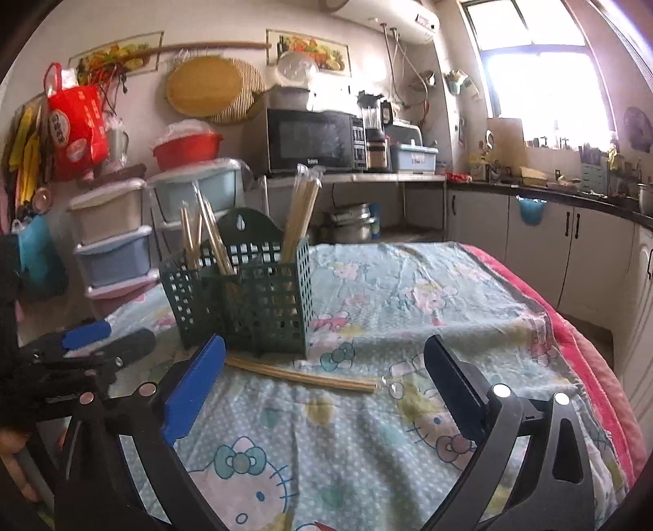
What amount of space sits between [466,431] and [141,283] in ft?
3.07

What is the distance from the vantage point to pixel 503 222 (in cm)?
113.8

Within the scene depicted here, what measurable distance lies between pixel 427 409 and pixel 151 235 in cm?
93.6

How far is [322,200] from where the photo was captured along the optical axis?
1.39 m

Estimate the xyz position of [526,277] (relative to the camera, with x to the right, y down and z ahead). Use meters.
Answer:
(1.140, 0.050, 1.072)

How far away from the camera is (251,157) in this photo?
97.2cm

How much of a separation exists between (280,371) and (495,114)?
229.6 centimetres

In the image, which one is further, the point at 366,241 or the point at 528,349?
the point at 366,241

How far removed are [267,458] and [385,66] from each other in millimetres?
2120

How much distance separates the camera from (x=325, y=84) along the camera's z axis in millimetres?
1212

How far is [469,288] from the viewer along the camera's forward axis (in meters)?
0.38

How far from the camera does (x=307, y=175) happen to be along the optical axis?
0.901 feet

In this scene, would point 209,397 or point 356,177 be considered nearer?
point 209,397

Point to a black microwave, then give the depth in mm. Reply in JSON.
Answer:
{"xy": [310, 141], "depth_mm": 901}

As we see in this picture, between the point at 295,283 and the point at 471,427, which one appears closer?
the point at 471,427

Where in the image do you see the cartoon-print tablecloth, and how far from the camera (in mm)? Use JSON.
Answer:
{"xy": [408, 311], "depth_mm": 335}

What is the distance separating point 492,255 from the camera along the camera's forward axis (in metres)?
1.24

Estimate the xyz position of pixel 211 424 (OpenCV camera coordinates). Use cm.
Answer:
(-9.8, 13.5, 17.1)

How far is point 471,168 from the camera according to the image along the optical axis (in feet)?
5.33
